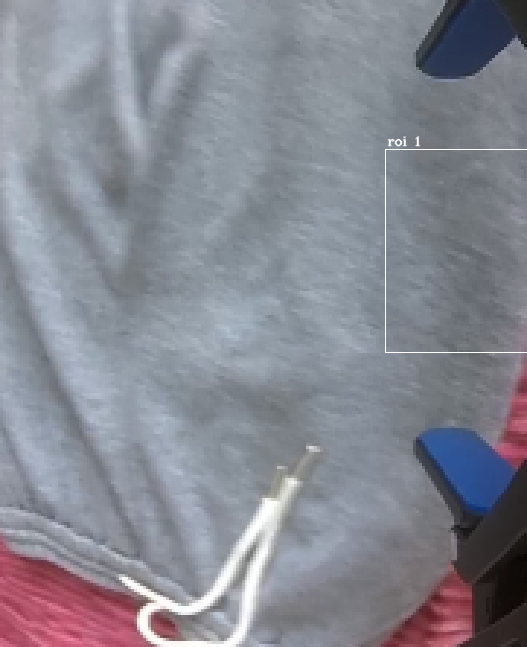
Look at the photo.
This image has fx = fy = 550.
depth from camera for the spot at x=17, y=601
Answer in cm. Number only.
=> 50.5
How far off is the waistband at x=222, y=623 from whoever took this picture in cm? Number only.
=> 31.1
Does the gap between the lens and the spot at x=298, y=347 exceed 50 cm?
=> No
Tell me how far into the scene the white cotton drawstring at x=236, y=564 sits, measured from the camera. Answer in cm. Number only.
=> 29.4
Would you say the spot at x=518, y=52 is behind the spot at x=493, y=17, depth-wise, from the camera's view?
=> Yes
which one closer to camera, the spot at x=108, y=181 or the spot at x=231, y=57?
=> spot at x=231, y=57
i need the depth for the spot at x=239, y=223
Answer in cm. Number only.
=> 27.8
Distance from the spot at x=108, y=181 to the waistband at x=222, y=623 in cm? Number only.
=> 27.9
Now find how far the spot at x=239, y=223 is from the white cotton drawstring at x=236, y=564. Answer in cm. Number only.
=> 19.0
